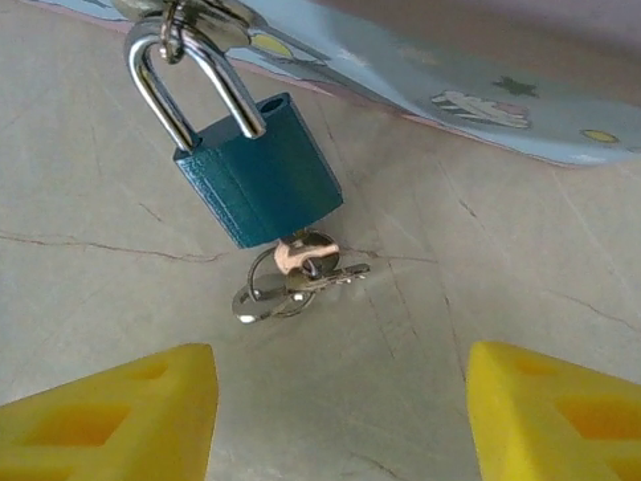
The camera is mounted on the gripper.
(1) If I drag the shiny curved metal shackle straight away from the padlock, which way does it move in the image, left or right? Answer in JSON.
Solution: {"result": "left"}
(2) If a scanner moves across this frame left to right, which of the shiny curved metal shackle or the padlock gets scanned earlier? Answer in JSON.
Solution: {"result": "the shiny curved metal shackle"}
